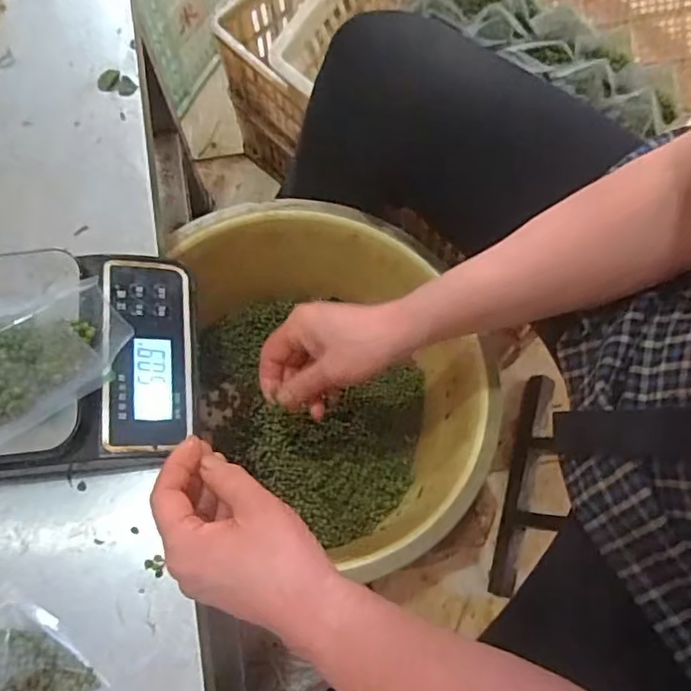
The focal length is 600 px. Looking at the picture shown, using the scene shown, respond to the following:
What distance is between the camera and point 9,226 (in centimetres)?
50.3

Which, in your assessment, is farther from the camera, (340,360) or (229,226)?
(229,226)

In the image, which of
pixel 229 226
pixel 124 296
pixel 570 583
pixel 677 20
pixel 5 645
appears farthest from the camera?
pixel 677 20

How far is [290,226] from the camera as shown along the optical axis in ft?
2.051

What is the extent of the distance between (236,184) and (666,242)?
80.2 centimetres

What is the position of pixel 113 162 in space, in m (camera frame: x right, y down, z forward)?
(-0.194, -0.151, 0.524)

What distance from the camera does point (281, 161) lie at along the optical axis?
993mm

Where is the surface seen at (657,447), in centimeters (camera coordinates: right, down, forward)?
(19.9, 6.6, 37.7)

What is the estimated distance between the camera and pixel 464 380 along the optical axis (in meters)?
0.604

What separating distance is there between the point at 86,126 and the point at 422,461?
0.444 m

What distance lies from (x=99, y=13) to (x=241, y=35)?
386 mm

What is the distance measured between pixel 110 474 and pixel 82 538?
0.157 ft

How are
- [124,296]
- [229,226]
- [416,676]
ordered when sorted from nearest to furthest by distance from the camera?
[416,676] < [124,296] < [229,226]

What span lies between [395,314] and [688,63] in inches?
25.50

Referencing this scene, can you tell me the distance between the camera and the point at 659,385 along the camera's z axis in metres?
0.399

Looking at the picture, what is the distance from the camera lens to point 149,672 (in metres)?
0.373

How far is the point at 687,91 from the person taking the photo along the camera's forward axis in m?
0.832

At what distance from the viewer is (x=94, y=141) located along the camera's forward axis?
533mm

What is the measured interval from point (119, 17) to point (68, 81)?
0.075m

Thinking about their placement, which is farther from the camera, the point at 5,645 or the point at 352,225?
the point at 352,225

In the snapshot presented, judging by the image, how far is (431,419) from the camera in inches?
25.68

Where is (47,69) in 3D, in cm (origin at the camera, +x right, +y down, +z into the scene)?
(-26.3, -24.0, 56.2)

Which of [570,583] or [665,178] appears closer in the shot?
[665,178]
